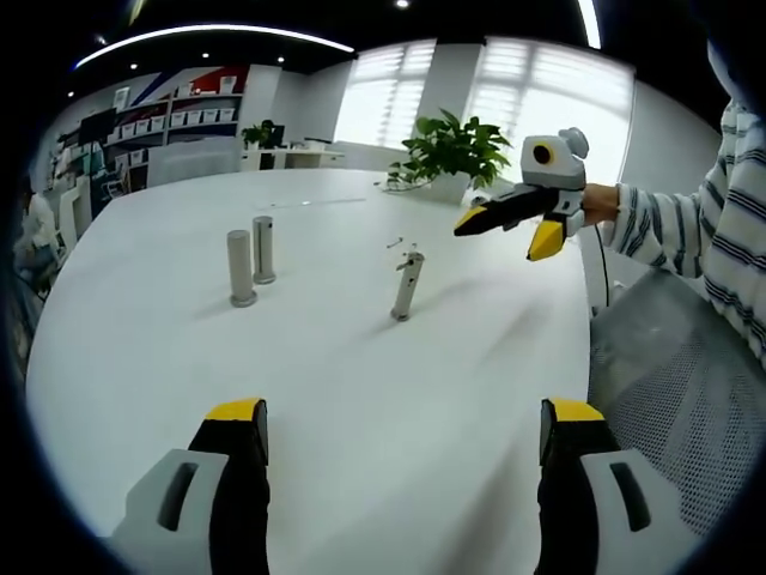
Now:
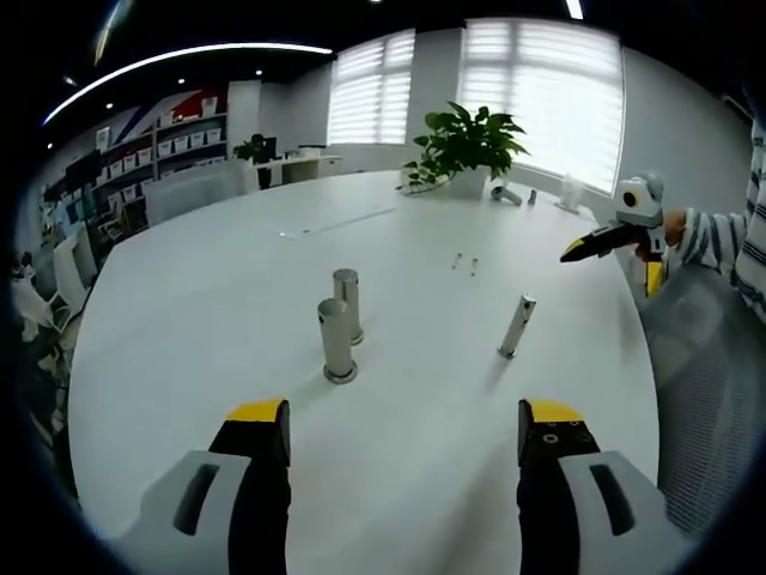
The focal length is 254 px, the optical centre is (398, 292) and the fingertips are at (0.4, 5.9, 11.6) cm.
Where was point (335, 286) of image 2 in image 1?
[255, 229]
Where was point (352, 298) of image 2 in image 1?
[265, 241]
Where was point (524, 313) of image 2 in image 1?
[410, 270]
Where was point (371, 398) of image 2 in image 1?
[257, 323]
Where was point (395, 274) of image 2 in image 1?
[330, 245]
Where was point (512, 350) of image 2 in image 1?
[405, 313]
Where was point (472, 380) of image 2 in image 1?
[352, 329]
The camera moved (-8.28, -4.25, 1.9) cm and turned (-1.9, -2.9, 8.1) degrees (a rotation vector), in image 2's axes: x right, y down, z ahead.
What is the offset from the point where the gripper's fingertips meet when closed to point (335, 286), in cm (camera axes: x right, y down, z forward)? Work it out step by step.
Match in image 1: (255, 229)
Lens distortion: too large to triangulate
Estimated depth ≈ 18.8 cm
Right of the camera = (x - centre x) * depth / focal length = (335 - 398) * 18.8 / 254 = -4.7 cm
Down from the camera = (y - centre y) * depth / focal length = (286 - 292) * 18.8 / 254 = -0.4 cm
Offset = (right, down, depth) - fingertips = (-4.7, -0.4, 18.8) - (0.4, 5.9, 11.6) = (-5.1, -6.3, 7.2) cm
Between the fingers? no
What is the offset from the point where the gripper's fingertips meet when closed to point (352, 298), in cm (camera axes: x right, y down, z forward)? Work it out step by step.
Match in image 1: (265, 241)
Lens distortion: too large to triangulate
Estimated depth ≈ 19.3 cm
Right of the camera = (x - centre x) * depth / focal length = (352 - 398) * 19.3 / 254 = -3.5 cm
Down from the camera = (y - centre y) * depth / focal length = (298 - 292) * 19.3 / 254 = 0.5 cm
Offset = (right, down, depth) - fingertips = (-3.5, 0.5, 19.3) - (0.4, 5.9, 11.6) = (-3.9, -5.4, 7.7) cm
Between the fingers? no
